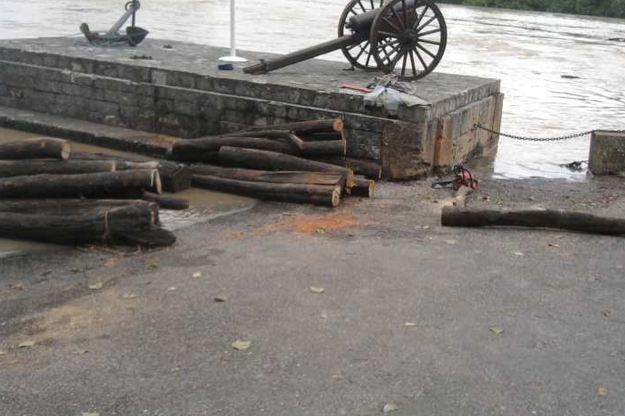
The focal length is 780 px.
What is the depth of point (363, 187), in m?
8.555
